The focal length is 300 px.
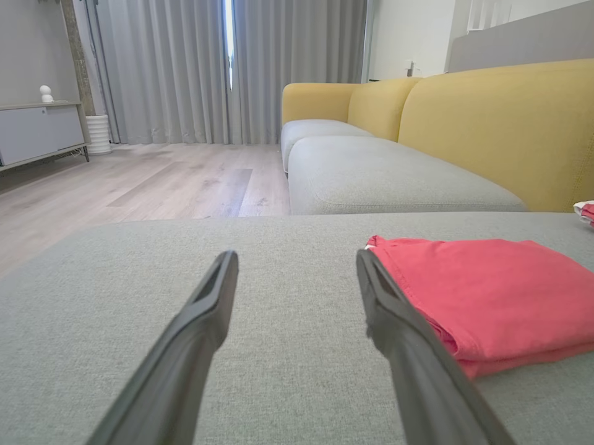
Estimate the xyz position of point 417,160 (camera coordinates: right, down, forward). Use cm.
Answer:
(40.1, -20.7, 101.5)

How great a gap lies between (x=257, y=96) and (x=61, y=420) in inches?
146.15

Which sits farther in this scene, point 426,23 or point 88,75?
point 88,75

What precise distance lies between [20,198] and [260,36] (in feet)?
9.020

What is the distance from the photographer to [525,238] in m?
0.408

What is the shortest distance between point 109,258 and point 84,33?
3889mm

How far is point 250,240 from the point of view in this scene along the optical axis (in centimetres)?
40.0

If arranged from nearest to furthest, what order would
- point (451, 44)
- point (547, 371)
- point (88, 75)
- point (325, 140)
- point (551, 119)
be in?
1. point (547, 371)
2. point (551, 119)
3. point (325, 140)
4. point (451, 44)
5. point (88, 75)

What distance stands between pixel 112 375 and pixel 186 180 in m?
2.017

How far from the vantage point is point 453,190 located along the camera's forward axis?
74.3 cm

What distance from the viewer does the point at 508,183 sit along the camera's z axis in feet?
2.809

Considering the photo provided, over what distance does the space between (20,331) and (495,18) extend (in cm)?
225.4

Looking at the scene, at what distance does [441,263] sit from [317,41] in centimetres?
368.5

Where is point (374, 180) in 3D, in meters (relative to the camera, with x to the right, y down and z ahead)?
(0.198, -0.106, 0.776)

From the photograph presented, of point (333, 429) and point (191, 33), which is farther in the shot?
point (191, 33)

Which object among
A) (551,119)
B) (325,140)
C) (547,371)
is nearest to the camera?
(547,371)

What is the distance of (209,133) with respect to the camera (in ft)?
11.942

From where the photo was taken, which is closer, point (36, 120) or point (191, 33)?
point (36, 120)

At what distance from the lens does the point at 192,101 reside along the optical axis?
3.496 metres

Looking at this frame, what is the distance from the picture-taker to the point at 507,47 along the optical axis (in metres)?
1.283

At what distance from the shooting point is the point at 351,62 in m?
3.459

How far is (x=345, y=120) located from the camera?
278.1cm

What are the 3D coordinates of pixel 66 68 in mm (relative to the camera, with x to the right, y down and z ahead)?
(-2175, -1463, 2806)
